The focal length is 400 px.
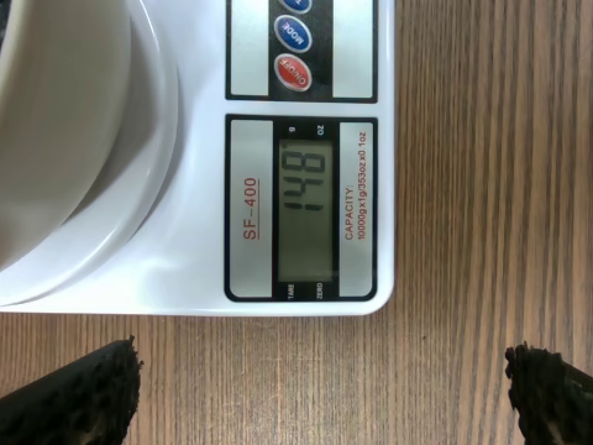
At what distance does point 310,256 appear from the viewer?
0.15m

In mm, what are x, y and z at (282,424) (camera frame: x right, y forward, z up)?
(-6, 169, -85)

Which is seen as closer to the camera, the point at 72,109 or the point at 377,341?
the point at 72,109

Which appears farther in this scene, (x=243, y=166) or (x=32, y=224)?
(x=243, y=166)

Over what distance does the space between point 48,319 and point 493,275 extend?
19.0cm

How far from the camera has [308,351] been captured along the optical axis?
167 mm

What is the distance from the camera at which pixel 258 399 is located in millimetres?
170

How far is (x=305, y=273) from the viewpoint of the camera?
0.15 meters

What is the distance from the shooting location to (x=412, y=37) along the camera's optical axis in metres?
0.16

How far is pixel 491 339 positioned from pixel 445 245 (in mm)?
43

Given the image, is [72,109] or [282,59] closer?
[72,109]

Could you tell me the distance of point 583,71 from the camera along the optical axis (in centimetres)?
15.2

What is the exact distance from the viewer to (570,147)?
6.03 inches

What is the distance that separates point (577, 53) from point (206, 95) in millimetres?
149

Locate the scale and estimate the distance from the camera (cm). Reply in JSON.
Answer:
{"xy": [205, 186], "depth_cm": 14.9}

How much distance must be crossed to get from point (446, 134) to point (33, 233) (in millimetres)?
142

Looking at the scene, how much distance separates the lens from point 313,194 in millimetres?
148

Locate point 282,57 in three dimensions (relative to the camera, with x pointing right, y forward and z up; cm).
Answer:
(-0.5, 14.9, 6.1)
